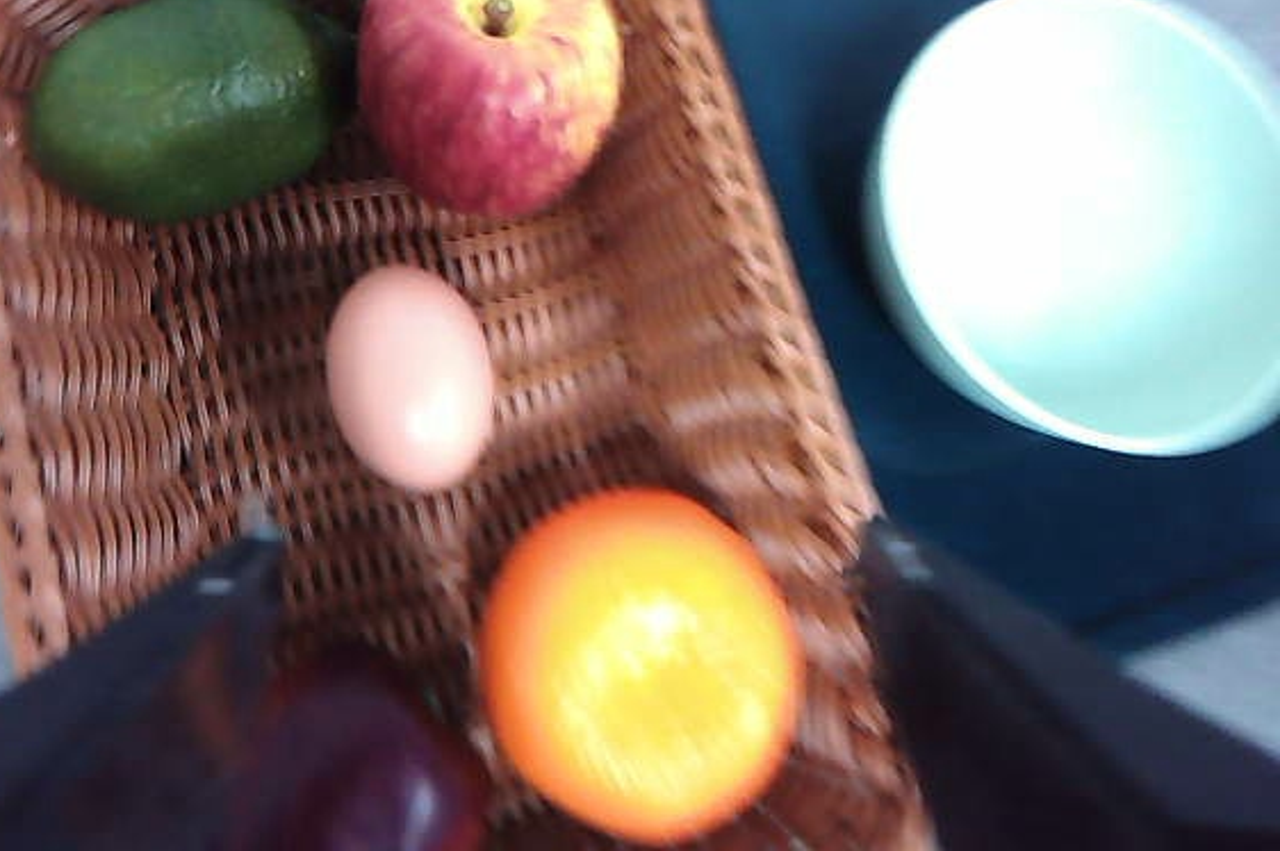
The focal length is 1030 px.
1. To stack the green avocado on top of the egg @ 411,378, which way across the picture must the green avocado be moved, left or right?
right
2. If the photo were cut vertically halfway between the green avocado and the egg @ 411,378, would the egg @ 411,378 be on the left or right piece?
right
